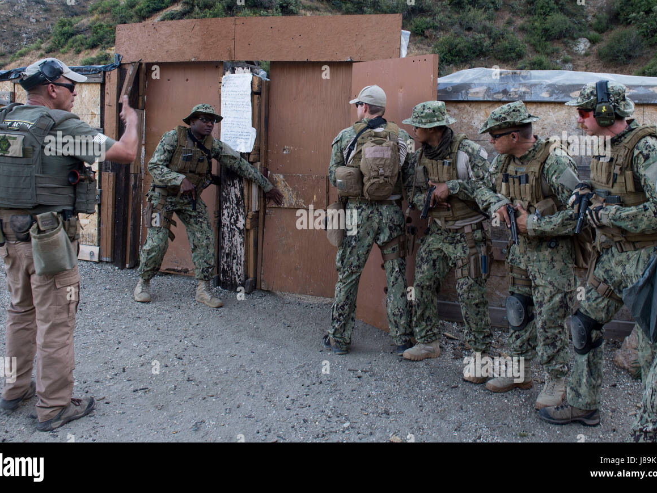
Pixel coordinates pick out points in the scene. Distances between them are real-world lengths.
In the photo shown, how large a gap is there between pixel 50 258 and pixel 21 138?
767 millimetres

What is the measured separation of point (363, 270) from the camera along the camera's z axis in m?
5.27

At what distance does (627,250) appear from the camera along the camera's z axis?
3.12 meters

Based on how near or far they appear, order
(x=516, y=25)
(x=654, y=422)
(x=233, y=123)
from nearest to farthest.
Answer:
(x=654, y=422) < (x=233, y=123) < (x=516, y=25)

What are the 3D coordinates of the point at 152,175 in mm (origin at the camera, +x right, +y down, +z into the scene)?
(-1934, -780, 5633)

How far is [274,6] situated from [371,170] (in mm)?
24968

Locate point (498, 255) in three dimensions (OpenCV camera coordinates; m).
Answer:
(1.67, 0.09, 5.04)

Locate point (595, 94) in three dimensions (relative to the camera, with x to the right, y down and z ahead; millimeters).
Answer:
(1671, -951, 3214)

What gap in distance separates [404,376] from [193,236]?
3.07 meters

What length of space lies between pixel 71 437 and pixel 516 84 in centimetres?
472

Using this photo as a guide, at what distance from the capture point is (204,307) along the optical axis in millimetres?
5827

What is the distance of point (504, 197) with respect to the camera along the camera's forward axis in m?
3.74

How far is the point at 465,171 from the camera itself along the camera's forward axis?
421 cm

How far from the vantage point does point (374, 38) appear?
213 inches

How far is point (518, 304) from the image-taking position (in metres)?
3.74

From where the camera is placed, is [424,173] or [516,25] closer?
[424,173]

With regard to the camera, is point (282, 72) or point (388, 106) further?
point (282, 72)

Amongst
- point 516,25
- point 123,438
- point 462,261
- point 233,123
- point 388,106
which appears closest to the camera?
point 123,438

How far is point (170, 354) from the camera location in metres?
4.57

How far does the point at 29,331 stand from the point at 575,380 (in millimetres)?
3699

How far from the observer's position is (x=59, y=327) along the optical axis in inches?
130

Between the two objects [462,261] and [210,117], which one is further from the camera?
[210,117]

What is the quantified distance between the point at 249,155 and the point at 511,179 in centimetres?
332
